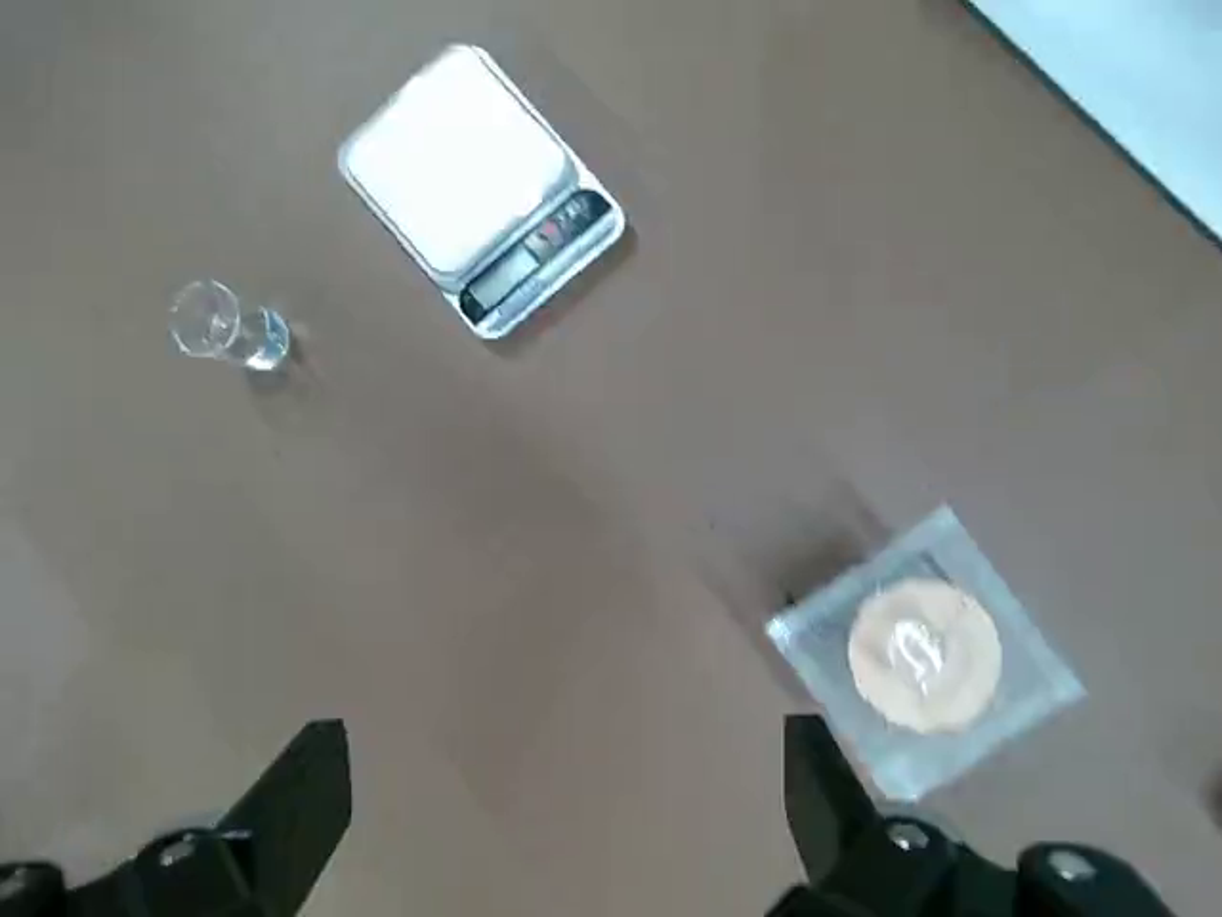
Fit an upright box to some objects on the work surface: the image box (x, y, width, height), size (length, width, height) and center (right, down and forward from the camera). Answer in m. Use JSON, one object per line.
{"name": "silver digital scale", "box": [340, 46, 286, 294], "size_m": [0.200, 0.148, 0.038], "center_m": [-0.101, -0.208, 0.585]}
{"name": "small clear glass", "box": [170, 279, 122, 94], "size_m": [0.078, 0.060, 0.055], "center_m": [-0.303, -0.106, 0.596]}

